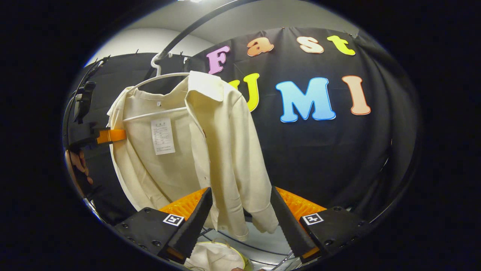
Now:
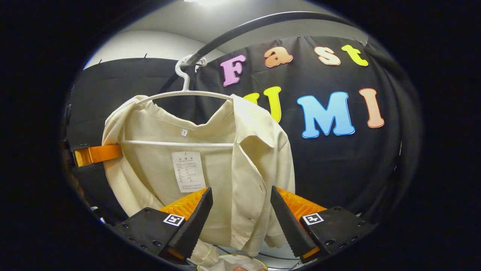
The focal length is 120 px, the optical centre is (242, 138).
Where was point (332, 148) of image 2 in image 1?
[311, 133]
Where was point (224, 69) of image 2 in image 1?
[210, 59]
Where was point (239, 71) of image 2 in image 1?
[223, 61]
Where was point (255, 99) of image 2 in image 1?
[236, 86]
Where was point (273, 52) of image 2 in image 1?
[256, 42]
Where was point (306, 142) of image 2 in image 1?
[284, 127]
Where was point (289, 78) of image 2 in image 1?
[269, 65]
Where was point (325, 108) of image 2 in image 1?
[304, 93]
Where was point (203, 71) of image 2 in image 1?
[190, 62]
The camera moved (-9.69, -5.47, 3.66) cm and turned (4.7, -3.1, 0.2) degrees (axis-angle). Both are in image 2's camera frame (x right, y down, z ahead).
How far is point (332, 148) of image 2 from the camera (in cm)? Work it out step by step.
In image 1: (311, 133)
Lens distortion: too large to triangulate
Depth by eye ≈ 58.1 cm
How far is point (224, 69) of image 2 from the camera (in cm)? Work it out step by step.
In image 1: (210, 59)
Lens distortion: too large to triangulate
Depth by eye ≈ 94.4 cm
